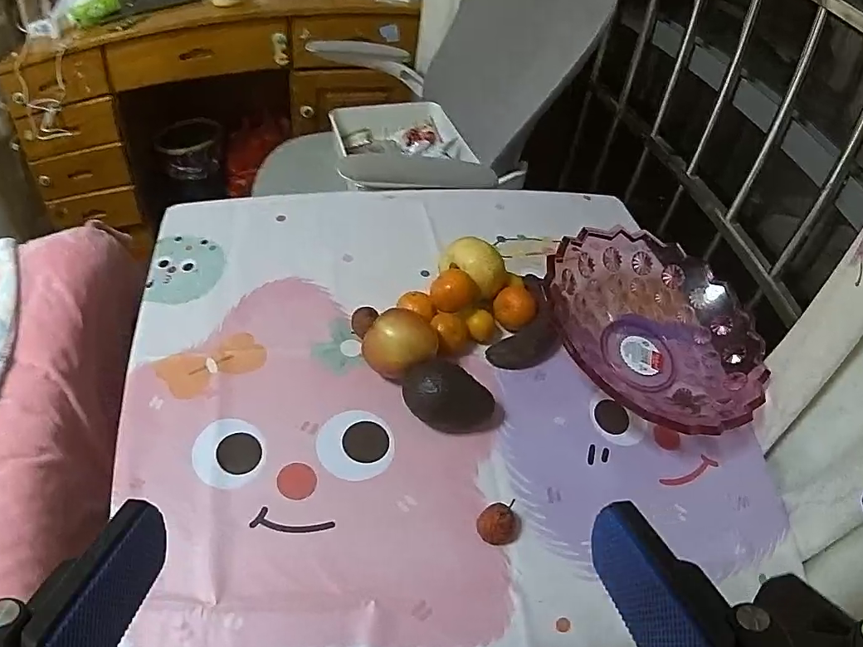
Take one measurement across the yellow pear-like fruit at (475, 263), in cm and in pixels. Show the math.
True size ≈ 6.9 cm
Edge pixels: (448, 247), (505, 282)
Apparent size = √((505 − 448)² + (282 − 247)²) = 67 px
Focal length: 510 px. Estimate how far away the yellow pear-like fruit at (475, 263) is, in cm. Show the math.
Depth = focal length × true size / apparent size = 510 × 6.9 / 67 = 52.5 cm
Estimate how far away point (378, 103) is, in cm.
129.3
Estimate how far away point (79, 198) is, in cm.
134.8
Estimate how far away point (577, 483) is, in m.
0.431
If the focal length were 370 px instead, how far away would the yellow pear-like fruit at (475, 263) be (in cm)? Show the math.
Depth = focal length × true size / apparent size = 370 × 6.9 / 67 = 38.1 cm
